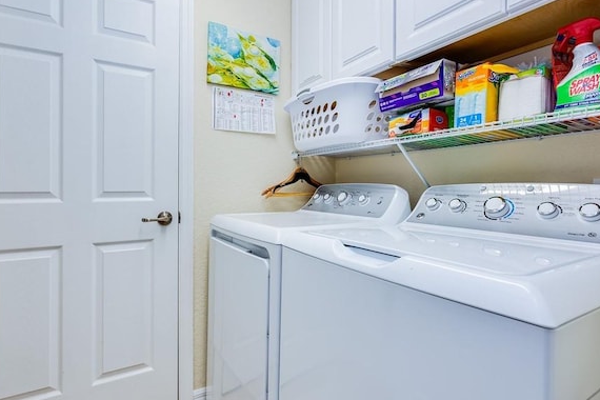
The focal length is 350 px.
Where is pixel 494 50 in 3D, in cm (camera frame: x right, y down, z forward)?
(71, -55, 127)

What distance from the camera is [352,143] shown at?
1563mm

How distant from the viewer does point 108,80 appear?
5.10 feet

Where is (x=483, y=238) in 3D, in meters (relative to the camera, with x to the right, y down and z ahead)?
(0.53, 0.11, 1.02)

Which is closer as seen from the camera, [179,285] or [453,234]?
[453,234]

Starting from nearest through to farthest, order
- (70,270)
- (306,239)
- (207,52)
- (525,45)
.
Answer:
(306,239)
(525,45)
(70,270)
(207,52)

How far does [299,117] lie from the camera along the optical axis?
1795 mm

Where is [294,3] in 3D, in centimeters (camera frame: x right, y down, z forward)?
(-4, -114, 199)

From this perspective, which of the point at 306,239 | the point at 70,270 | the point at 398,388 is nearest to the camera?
the point at 398,388

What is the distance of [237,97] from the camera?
186 centimetres

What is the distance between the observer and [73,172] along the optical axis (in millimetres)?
1482

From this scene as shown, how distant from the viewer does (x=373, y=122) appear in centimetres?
152

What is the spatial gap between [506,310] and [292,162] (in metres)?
1.63

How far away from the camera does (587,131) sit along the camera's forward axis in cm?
110

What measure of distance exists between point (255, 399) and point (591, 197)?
3.89ft

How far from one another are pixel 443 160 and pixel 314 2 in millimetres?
1055

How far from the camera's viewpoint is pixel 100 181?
5.07 feet

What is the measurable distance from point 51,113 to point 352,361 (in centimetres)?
153

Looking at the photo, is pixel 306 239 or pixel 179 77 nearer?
pixel 306 239

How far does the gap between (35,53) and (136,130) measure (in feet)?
1.58

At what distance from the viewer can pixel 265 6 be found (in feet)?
6.37

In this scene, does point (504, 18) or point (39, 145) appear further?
point (39, 145)

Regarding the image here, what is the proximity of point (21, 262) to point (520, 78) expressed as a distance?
6.37 feet
